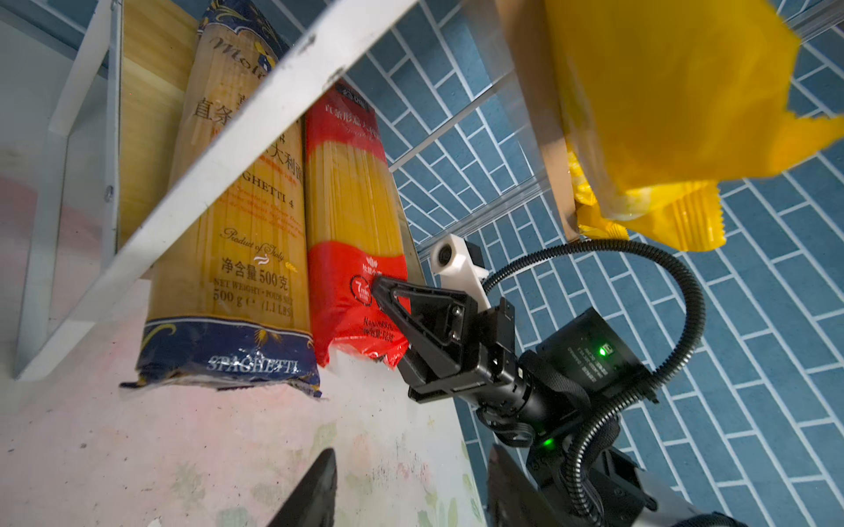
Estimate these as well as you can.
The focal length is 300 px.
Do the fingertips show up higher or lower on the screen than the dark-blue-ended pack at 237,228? lower
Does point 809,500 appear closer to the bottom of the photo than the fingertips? yes
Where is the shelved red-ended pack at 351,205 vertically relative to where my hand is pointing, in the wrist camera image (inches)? up by 1.4 inches
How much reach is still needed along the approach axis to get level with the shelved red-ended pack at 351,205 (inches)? 7.0 inches
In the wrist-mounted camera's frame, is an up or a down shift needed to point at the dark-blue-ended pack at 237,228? up
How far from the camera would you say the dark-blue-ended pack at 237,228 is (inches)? 6.0 inches
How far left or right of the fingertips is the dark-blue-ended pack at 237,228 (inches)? left by 3.4 inches
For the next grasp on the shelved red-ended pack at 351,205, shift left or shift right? left
